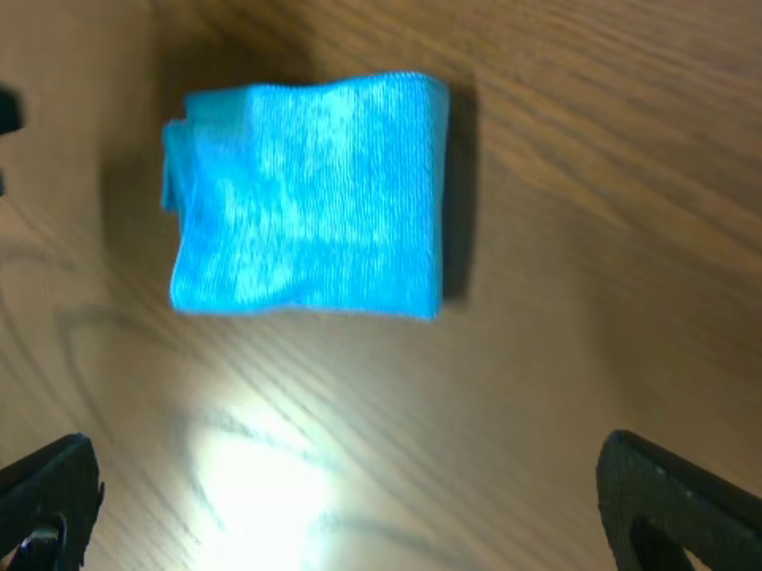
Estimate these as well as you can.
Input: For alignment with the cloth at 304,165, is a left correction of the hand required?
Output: Yes
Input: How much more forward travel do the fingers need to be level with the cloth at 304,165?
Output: 0.187 m
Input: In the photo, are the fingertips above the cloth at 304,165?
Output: No
